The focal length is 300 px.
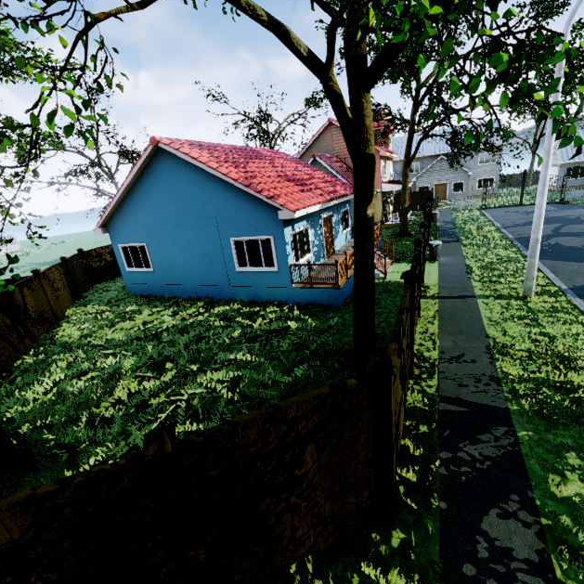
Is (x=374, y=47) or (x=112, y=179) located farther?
(x=112, y=179)

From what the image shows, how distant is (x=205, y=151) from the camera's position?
1231cm

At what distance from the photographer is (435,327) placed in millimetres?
9189

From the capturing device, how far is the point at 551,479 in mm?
4453

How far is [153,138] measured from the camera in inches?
457

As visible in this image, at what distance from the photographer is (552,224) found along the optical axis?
819 inches

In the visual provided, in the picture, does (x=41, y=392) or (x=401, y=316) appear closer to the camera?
(x=401, y=316)

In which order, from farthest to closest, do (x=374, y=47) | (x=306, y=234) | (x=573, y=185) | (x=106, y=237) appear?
1. (x=106, y=237)
2. (x=573, y=185)
3. (x=374, y=47)
4. (x=306, y=234)

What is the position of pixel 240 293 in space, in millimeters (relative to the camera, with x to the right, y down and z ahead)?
(-2228, 72, 13003)

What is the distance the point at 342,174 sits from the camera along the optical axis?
22204 millimetres

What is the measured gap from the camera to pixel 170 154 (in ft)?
39.2

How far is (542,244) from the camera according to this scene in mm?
16467

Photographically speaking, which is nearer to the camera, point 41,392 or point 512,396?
point 512,396

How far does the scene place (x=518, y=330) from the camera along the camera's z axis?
845 centimetres

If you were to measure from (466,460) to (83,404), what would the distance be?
832 centimetres

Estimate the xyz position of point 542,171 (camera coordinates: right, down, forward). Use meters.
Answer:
(7.67, -3.70, 9.00)

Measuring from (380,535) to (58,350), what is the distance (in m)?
11.5

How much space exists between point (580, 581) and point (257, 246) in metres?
10.9

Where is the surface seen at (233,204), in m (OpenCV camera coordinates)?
(-2.27, -3.40, 11.56)

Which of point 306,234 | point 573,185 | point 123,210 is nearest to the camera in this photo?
point 306,234

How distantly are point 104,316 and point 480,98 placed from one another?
603 inches

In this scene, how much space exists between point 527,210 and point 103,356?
34.6 m

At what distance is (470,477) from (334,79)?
7117 mm
